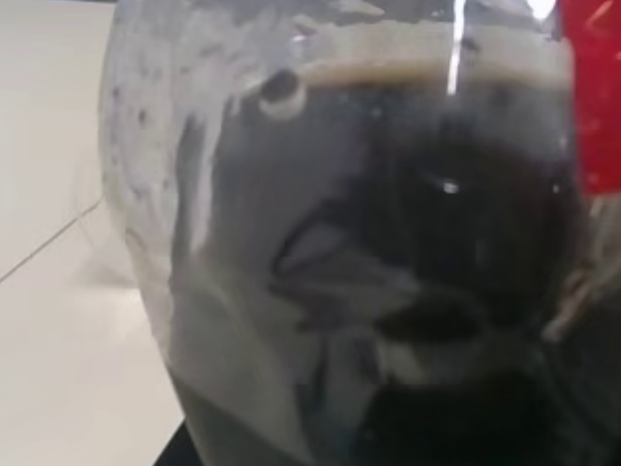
What's the distance between the surface at x=122, y=293 and the surface at x=4, y=449?
[1] 4.0 centimetres
[2] 8.2 centimetres
2
Give me the depth of the surface at x=64, y=451.
[1] 11.5 centimetres
[2] 23.8 centimetres
2
I need the actual distance from the surface at x=38, y=341 to the surface at x=74, y=419, not the on-screen one.
[1] 7.2 centimetres
[2] 2.9 centimetres
[3] 4.6 centimetres
[4] 1.9 centimetres
3
